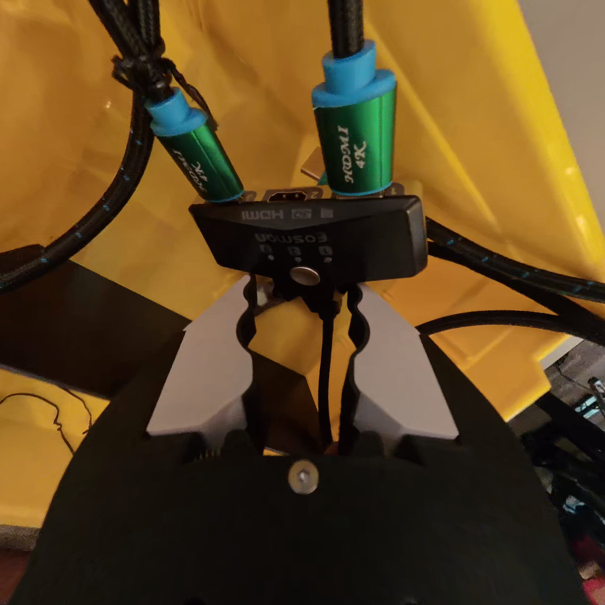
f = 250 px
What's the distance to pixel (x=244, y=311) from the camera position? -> 0.102 metres
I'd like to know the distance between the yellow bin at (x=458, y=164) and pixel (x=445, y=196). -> 0.020 metres
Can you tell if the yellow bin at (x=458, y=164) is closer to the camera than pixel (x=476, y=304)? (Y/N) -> Y
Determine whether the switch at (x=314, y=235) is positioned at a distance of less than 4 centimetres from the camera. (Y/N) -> N
